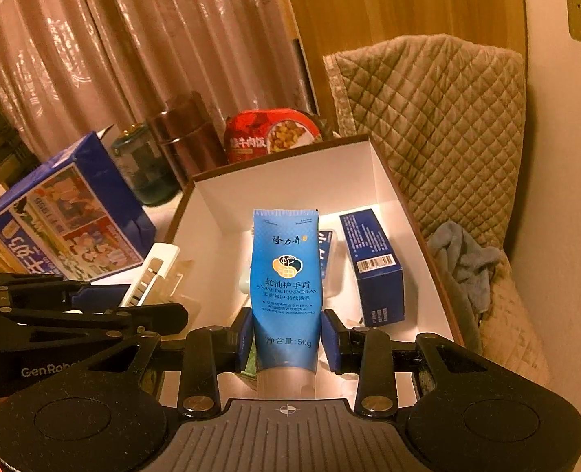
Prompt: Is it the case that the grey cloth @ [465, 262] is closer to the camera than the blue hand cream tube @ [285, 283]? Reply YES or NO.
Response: NO

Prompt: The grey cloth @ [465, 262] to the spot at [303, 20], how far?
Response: 0.565 m

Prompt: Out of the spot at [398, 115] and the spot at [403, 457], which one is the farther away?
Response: the spot at [398, 115]

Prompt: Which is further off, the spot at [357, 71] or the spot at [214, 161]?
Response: the spot at [214, 161]

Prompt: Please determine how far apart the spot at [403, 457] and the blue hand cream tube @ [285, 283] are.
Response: 0.116 m

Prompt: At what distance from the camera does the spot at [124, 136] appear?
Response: 0.524 m

